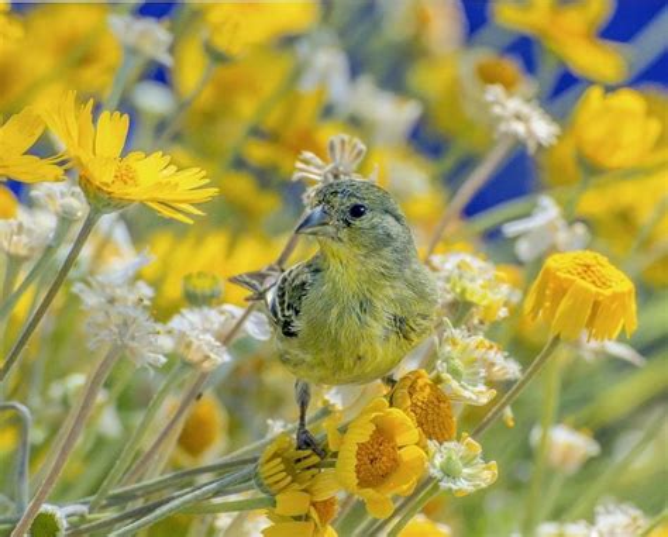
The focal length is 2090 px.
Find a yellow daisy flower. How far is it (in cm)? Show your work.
Position in the image: (123, 171)
Endpoints: (44, 113), (202, 213)
Size in pixels = √((202 - 44)² + (213 - 113)²) = 187 px
True size ≈ 5.0 cm
Depth = focal length × true size / size in pixels = 2090 × 5.0 / 187 = 55.9 cm
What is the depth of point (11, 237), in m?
0.630
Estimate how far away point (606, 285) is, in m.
0.605
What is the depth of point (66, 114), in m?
0.561
